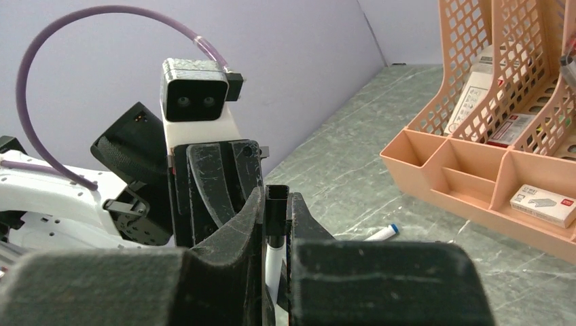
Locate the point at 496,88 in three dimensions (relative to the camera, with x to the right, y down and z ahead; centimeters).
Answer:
(30.2, -10.9, 43.5)

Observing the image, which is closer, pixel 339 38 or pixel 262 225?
pixel 262 225

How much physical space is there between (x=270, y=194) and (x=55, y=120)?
0.67 meters

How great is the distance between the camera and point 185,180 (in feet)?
0.69

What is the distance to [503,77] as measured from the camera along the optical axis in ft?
1.44

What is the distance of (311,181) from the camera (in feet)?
2.23

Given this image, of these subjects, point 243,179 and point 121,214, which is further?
point 121,214

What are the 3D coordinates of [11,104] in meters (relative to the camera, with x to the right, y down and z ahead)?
(-0.543, -0.109, 0.562)

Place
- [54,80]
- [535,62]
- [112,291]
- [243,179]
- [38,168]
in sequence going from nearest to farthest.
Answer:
1. [112,291]
2. [243,179]
3. [38,168]
4. [535,62]
5. [54,80]

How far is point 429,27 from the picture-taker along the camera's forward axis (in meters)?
0.70

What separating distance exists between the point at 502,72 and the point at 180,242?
0.49 m

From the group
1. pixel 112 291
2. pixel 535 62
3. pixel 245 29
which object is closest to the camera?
pixel 112 291

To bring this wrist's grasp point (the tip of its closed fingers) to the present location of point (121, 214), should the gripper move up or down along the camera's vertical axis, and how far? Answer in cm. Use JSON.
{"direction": "down", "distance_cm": 3.7}

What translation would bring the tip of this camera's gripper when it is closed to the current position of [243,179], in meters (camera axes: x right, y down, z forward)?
(-0.030, -0.006, 0.063)

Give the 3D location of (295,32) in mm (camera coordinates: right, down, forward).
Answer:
(5, -336, 768)

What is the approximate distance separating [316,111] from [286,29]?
9.25 inches

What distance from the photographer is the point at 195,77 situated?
19.6 cm

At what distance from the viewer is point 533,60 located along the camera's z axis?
0.46m

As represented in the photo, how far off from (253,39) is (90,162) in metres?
0.47

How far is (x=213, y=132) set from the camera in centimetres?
22.9

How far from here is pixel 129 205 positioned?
311 mm

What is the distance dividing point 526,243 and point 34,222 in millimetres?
628

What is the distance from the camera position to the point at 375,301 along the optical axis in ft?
0.10

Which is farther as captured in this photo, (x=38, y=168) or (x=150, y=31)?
(x=150, y=31)

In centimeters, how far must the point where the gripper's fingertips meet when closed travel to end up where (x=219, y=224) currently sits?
6.2

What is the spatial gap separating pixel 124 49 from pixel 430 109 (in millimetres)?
619

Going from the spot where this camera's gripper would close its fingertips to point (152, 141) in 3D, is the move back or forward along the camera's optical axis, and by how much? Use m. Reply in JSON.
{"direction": "forward", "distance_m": 0.110}
